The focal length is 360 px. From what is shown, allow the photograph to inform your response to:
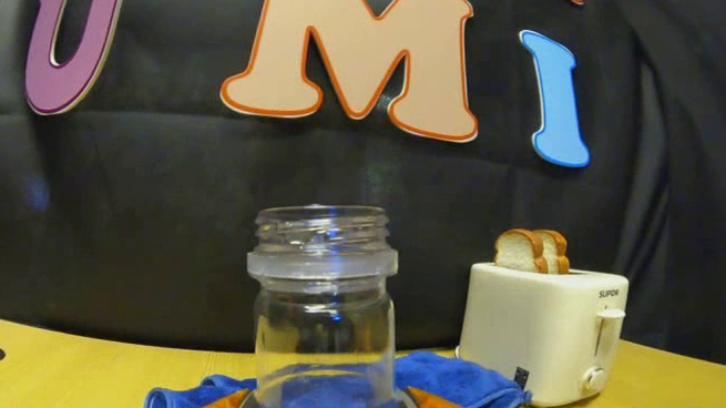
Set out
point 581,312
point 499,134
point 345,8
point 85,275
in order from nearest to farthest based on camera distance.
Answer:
point 581,312 < point 85,275 < point 345,8 < point 499,134

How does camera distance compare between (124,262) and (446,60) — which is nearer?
(124,262)

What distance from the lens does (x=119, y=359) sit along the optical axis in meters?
0.348

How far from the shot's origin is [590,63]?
2.162 feet

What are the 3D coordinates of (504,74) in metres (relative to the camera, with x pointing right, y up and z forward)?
(0.248, 0.256, 0.543)

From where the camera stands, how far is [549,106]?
580mm

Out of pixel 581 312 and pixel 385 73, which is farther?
pixel 385 73

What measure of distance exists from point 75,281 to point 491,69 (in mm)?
736

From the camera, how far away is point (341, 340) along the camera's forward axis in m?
0.085

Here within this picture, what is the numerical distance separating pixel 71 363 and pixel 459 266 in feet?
1.859

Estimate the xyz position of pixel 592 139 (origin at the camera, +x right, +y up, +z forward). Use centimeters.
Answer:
(49.2, 16.8, 63.3)

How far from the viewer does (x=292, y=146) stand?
1.415 ft

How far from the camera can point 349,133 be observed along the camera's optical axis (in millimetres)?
451

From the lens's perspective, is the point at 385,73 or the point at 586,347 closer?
the point at 586,347

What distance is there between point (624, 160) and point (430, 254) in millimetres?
622

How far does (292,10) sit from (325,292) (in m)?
0.479

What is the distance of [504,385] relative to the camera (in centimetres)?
29.8

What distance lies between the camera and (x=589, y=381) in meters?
0.291

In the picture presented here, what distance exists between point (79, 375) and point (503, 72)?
0.803 metres

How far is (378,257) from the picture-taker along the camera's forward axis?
0.093 m

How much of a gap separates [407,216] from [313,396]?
0.397 m

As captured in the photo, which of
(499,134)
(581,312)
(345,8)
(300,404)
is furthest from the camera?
(499,134)

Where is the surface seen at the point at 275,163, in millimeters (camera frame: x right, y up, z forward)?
(-107, 58, 426)
